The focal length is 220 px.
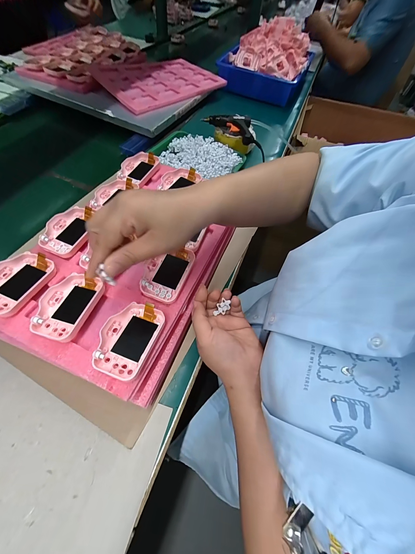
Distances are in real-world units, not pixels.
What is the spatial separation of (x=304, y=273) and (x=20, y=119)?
2.718ft

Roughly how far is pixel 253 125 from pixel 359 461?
716 mm

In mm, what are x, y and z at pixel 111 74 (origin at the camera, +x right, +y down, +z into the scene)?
(-284, -598, 656)

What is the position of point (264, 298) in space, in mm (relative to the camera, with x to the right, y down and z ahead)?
(107, 41, 418)

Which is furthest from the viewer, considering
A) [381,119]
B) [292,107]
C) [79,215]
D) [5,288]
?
[381,119]

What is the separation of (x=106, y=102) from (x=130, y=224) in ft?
2.13

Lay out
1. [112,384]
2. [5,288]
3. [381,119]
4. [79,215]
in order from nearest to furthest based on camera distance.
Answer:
[112,384]
[5,288]
[79,215]
[381,119]

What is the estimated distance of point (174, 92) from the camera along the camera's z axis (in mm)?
676

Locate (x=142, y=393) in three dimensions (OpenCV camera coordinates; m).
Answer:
(-0.075, 0.135, 0.256)

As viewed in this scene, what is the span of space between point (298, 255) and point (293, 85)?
83.4 centimetres

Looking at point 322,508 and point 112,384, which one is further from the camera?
point 112,384

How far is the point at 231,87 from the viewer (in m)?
0.77

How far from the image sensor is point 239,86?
0.77 m

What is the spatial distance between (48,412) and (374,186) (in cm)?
45.9

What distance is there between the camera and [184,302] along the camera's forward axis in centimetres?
29.4

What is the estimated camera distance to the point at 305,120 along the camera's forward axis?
966 mm

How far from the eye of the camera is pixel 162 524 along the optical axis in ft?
3.00

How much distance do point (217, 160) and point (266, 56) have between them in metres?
0.56

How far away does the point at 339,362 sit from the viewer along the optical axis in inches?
7.78

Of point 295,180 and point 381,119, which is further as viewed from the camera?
point 381,119

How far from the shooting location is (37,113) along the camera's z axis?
0.61 meters

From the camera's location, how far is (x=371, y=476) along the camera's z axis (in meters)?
0.14

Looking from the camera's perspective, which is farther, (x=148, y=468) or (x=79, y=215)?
(x=79, y=215)
